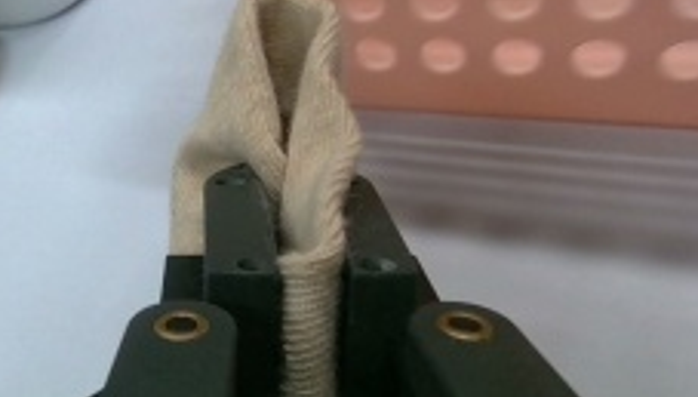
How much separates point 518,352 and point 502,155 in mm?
93

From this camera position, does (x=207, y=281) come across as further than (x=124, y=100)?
No

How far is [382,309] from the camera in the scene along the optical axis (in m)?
0.081

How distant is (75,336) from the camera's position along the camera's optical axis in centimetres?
15.3

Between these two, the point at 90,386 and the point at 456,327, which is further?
the point at 90,386

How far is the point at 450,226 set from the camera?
0.152 metres

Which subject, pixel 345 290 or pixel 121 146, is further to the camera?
pixel 121 146

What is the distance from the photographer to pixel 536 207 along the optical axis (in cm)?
15.1

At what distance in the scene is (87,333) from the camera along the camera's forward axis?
0.153 m

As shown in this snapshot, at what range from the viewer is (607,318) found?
0.135m

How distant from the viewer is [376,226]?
3.60 inches

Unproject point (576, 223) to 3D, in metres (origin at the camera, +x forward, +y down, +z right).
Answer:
(0.148, 0.005, 0.046)

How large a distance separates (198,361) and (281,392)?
0.022 meters

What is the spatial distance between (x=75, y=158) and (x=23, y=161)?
0.020 metres

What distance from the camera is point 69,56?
0.218m

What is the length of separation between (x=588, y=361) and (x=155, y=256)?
9.8 centimetres

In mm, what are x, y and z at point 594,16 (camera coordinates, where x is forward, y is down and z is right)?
(132, -34, 44)
